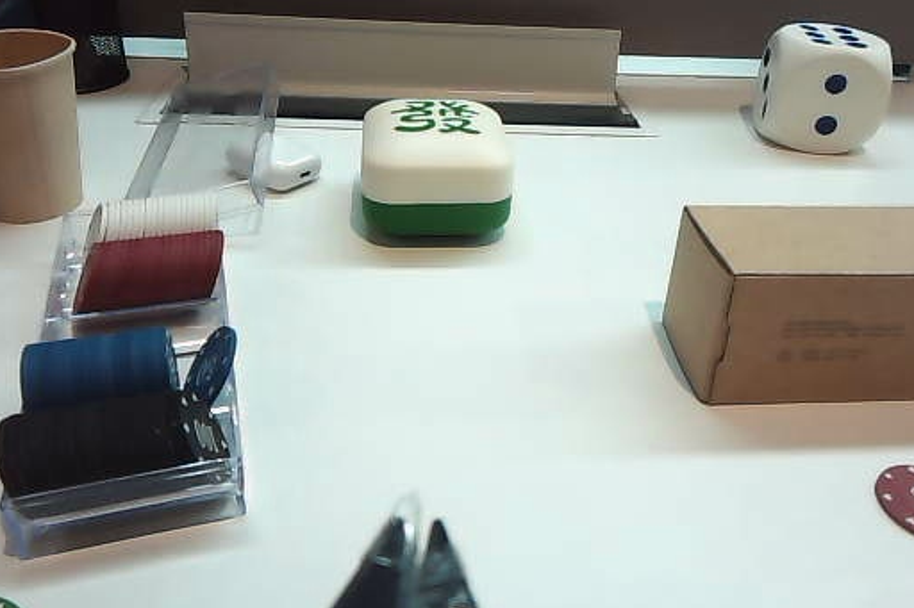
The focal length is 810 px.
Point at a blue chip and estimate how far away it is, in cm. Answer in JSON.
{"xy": [209, 373], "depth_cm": 30.5}
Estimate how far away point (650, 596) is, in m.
0.269
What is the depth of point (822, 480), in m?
0.320
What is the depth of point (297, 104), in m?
0.647
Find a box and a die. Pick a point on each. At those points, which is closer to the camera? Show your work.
Box: pixel (795, 305), depth ≈ 33.6 cm
Die: pixel (823, 88), depth ≈ 59.4 cm
Depths: 33.6 < 59.4
Closer: box
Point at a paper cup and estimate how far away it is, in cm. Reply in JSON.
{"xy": [6, 82], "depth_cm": 41.5}
